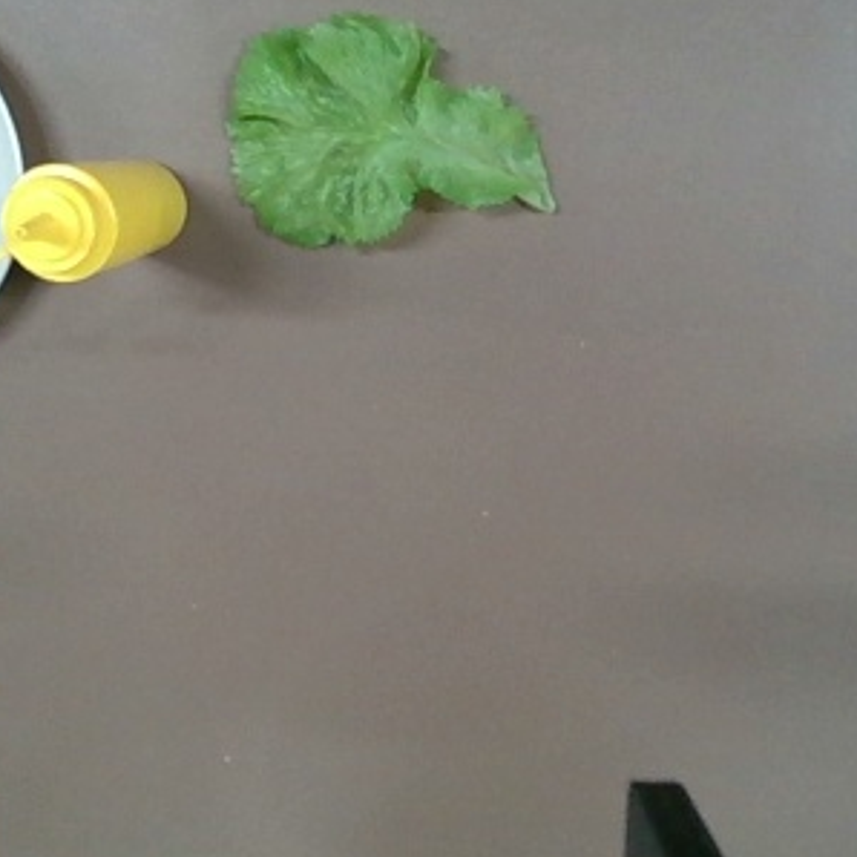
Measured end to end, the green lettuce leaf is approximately 143 mm.
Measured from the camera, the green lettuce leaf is 556 mm away.
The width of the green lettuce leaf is 101 mm.
